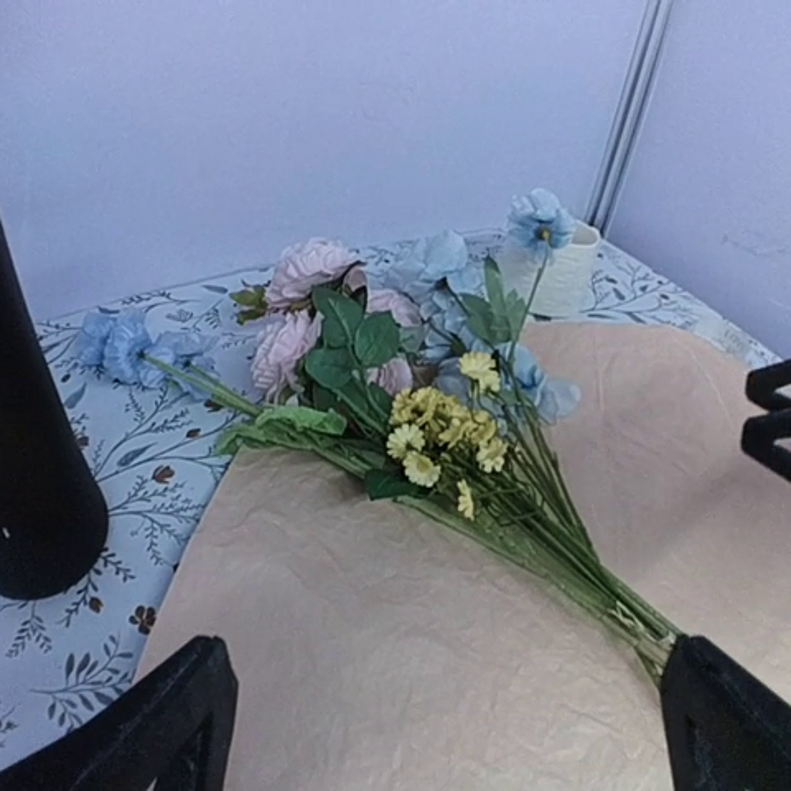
(1) relative to the pale blue bloom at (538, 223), is the black vase left or right in the picture?
Solution: left
(2) Without moving the green leaf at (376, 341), would the gripper need to be moved left to get in line with it?
Solution: yes
(3) In the photo, which way is toward the pale blue bloom for the gripper, vertically speaking?
Solution: up
(4) From the camera's viewpoint, does the pale blue bloom sit closer or farther than the black vase?
Solution: farther
(5) Direction in the image for moving the black vase to the green leaf? Answer up or down.
Solution: up
(6) The black vase is the target. Does the green leaf need to go farther from the camera or closer to it to reach it? Answer with one word.
Solution: closer
